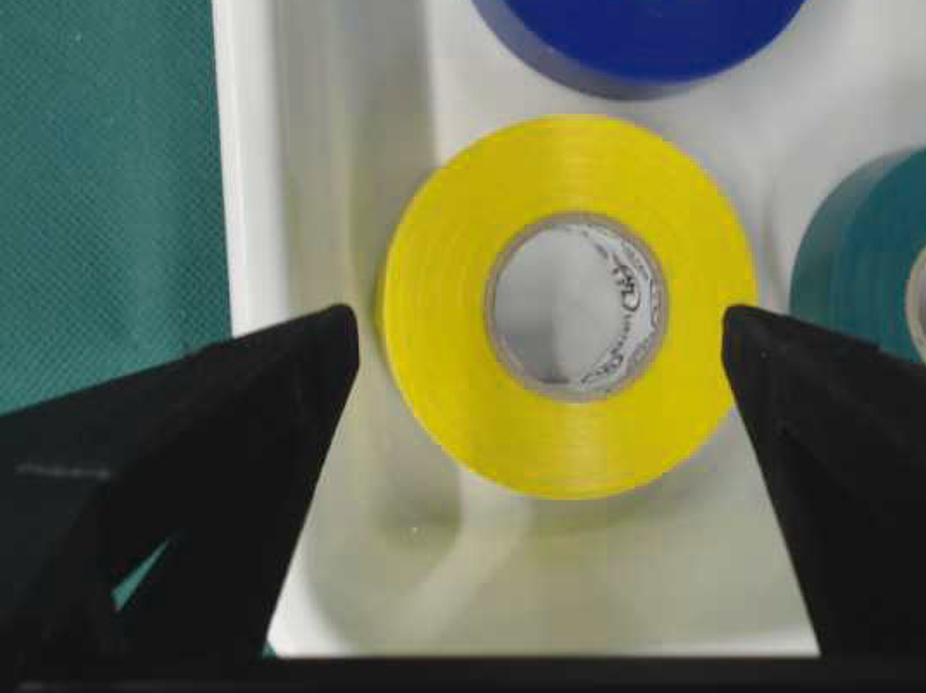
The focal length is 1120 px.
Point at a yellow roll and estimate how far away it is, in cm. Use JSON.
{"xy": [607, 174], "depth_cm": 21.5}
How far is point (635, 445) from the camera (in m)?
0.21
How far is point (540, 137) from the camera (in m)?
0.21
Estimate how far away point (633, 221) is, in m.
0.22
